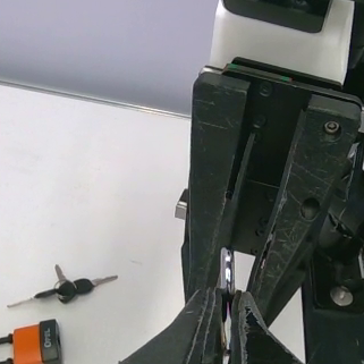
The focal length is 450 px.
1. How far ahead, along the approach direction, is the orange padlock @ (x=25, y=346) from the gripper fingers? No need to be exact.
5 inches.
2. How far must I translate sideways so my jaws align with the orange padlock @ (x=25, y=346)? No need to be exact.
8 inches left, more or less.
